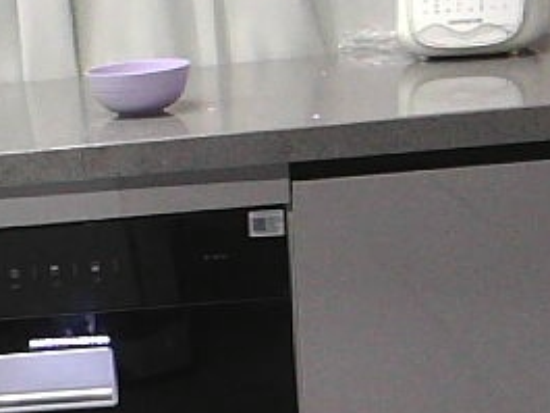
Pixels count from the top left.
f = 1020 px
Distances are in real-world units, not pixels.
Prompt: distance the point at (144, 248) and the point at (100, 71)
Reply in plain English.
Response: The actual distance between the point at (144, 248) and the point at (100, 71) is close to 0.28 m.

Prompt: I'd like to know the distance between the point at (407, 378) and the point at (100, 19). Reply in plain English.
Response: Between the point at (407, 378) and the point at (100, 19), the distance is 0.84 m.

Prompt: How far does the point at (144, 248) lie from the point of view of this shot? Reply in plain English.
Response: As far as I can tell, the point at (144, 248) is 1.16 m from the camera.

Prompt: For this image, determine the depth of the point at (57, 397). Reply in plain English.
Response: The picture puts the point at (57, 397) at a depth of 1.19 m.

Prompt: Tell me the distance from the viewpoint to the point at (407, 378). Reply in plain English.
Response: The estimated depth of the point at (407, 378) from the camera is 1.22 m.

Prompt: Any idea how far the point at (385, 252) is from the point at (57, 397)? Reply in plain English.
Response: The Euclidean distance from the point at (385, 252) to the point at (57, 397) measures 0.41 m.

